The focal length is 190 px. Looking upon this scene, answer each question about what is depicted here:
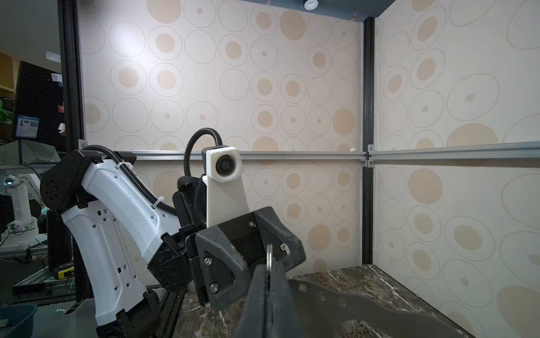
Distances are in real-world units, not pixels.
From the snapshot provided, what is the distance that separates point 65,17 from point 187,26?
1.091 ft

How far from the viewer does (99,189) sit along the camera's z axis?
0.958 ft

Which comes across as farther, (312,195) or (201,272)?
(312,195)

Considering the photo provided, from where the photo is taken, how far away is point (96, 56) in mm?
591

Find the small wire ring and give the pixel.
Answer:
(269, 254)

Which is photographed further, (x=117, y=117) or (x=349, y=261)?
(x=349, y=261)

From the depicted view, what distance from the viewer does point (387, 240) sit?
731 millimetres

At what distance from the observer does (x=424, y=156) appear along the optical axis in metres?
0.56

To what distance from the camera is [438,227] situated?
559 mm

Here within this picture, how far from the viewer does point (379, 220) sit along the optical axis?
77.4 cm

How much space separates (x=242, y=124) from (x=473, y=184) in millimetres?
683

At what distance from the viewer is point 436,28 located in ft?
1.81

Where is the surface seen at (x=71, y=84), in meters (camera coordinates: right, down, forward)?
(-0.591, -0.230, 0.560)

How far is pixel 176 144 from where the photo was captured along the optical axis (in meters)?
0.65

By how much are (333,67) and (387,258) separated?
74.5 centimetres

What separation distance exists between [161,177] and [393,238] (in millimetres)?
863

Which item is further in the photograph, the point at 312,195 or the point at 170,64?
the point at 312,195

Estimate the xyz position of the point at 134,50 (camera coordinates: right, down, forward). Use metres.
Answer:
(-0.440, -0.356, 0.613)
